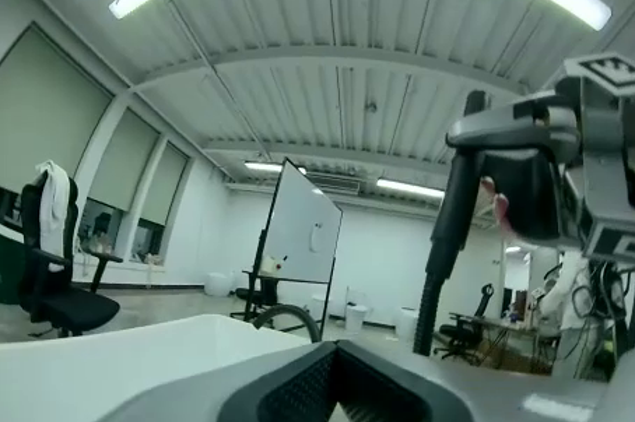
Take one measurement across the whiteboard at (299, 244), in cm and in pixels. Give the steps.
Physical size ≈ 84.0 cm
Opposite edges: (293, 278), (312, 184)
Apparent size = √((312 − 293)² + (278 − 184)²) = 96 px
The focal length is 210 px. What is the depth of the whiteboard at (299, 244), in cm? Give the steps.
Distance from the camera = focal length × physical size ÷ apparent size = 210 × 84.0 ÷ 96 = 183.8 cm
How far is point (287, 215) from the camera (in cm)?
155.7
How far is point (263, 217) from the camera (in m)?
4.586
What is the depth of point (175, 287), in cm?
348.4
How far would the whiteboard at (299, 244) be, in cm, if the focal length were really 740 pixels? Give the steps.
Distance from the camera = focal length × physical size ÷ apparent size = 740 × 84.0 ÷ 96 = 647.5 cm
